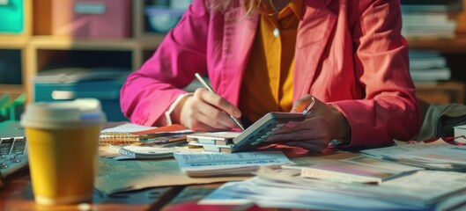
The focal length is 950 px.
Determine the length of the white cup lid seen at (63, 113). Give it in cm. Digits only. 9
How wide should I open the fingers to get around the yellow coffee cup seen at (62, 149) in cm? Digits only. 8
Need the closer of the yellow coffee cup seen at (62, 149) and the calculator seen at (267, 127) to the camera. yellow coffee cup
